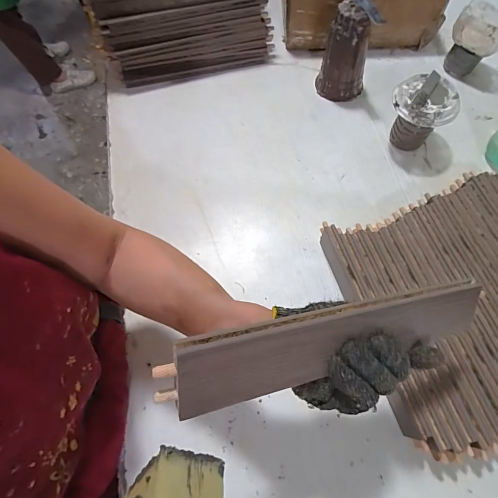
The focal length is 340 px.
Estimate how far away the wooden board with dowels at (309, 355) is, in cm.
27.6
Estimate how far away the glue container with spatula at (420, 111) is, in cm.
59.9
